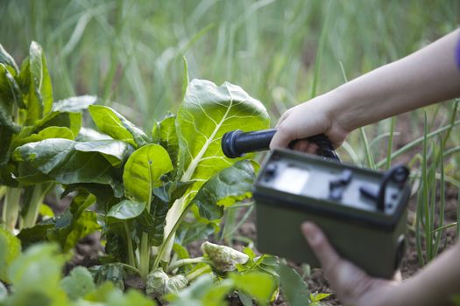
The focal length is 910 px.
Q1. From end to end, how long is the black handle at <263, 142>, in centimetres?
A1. 15.3 centimetres

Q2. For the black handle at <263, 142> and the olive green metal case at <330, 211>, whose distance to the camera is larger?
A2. The black handle

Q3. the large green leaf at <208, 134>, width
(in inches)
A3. 4.7 inches

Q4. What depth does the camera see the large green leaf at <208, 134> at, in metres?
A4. 1.336 metres

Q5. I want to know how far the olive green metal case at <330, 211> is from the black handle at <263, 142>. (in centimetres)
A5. 21.6 centimetres

